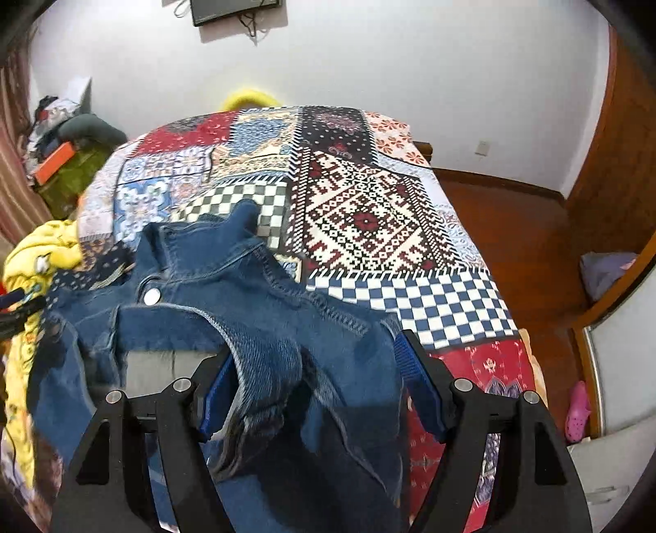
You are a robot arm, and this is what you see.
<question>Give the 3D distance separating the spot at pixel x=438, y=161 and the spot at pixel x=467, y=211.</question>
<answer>34.3 centimetres</answer>
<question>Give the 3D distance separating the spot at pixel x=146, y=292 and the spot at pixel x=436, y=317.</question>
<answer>31.6 centimetres</answer>
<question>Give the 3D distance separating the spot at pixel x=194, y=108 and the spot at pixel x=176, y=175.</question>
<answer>97.3 centimetres</answer>
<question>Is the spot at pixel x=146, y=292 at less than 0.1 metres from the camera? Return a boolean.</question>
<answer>false</answer>
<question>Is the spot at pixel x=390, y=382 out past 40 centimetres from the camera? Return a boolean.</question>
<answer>false</answer>
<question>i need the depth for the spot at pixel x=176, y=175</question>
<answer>40.8 centimetres</answer>
